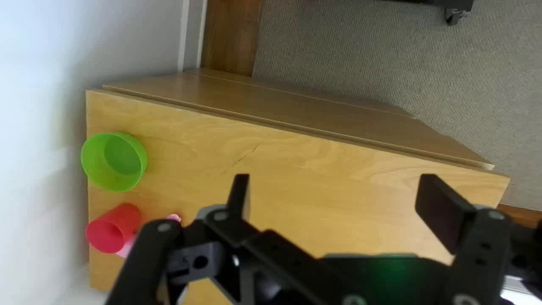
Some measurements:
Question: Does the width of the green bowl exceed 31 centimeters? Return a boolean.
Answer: false

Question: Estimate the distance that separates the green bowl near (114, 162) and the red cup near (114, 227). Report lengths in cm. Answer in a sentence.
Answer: The distance of the green bowl from the red cup is about 13.4 centimeters.

